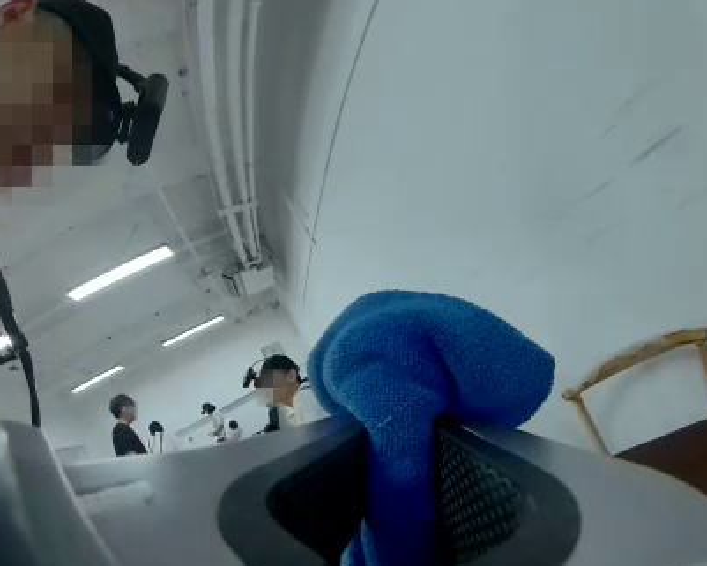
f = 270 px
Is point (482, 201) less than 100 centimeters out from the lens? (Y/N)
Y
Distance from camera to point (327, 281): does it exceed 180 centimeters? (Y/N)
Y
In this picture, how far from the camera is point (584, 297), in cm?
58.9 centimeters
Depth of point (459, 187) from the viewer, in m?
0.866 meters
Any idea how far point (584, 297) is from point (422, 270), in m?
0.760 meters
